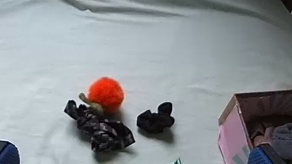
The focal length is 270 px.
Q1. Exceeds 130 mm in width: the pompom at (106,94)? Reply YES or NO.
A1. NO

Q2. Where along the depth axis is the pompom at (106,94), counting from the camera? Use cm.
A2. 51.7 cm

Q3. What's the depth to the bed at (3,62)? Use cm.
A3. 60.1 cm

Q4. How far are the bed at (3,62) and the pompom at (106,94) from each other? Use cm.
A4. 28.4 cm

